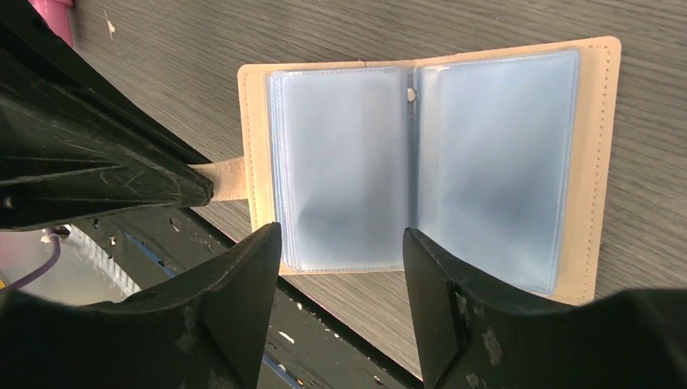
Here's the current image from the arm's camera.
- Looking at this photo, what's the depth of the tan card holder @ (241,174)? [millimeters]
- about 163mm
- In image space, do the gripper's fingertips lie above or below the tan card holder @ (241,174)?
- below
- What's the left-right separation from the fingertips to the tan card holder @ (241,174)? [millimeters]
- left by 45mm
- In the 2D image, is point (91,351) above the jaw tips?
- no
